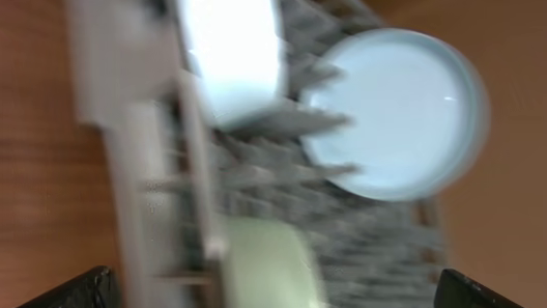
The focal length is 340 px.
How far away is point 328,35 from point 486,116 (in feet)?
0.906

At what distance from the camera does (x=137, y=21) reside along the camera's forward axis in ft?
0.688

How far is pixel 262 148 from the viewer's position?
13.64 inches

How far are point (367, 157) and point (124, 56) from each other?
0.905ft

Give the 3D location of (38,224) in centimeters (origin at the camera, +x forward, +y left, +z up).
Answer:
(19.5, 13.8, -4.1)

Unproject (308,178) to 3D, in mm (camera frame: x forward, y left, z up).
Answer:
(389, -40, -29)

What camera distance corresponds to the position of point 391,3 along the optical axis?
56.0cm

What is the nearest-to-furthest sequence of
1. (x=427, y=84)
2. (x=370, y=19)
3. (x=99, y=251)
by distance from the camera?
(x=99, y=251), (x=427, y=84), (x=370, y=19)

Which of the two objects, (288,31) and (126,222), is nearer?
(126,222)

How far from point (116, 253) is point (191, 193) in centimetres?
8.1

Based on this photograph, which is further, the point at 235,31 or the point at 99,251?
the point at 99,251

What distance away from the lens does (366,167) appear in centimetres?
38.9

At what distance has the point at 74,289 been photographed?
7.5cm

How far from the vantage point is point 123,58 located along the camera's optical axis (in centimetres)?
21.8

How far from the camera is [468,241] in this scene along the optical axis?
525 millimetres

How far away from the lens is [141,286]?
200mm

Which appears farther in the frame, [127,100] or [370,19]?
[370,19]

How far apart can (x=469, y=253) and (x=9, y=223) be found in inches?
22.91

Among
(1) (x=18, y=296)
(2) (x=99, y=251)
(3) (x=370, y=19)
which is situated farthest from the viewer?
(3) (x=370, y=19)

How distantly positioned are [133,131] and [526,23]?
0.557m

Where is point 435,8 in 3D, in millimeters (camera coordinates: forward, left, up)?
(559, -270, 241)

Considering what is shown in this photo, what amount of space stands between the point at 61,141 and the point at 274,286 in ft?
0.535

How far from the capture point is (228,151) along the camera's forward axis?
0.308 metres
